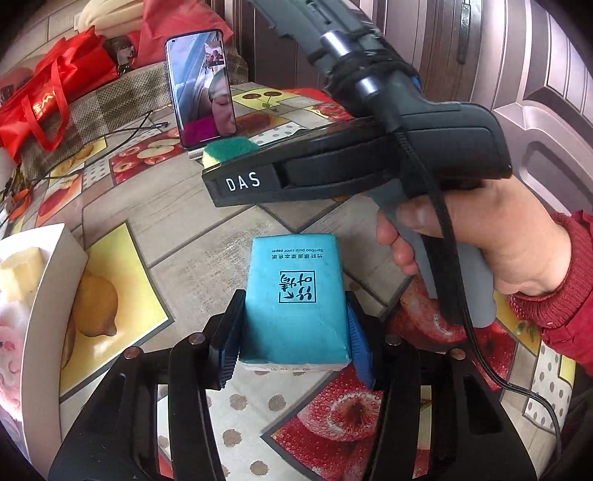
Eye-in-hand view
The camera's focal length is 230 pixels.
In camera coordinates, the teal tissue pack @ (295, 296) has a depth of 0.11 metres.
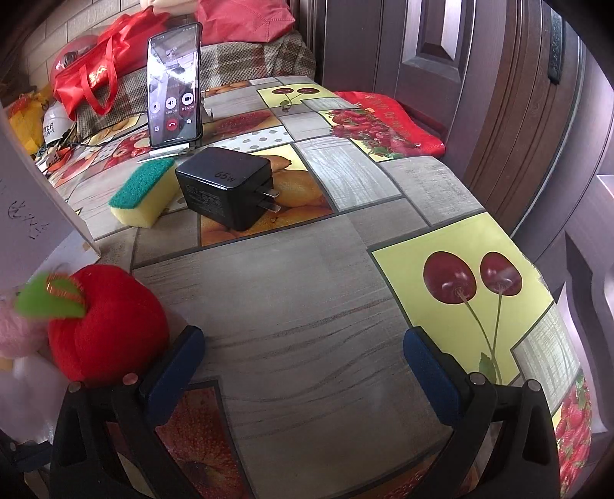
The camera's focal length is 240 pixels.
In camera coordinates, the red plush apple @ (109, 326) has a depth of 0.07 metres.
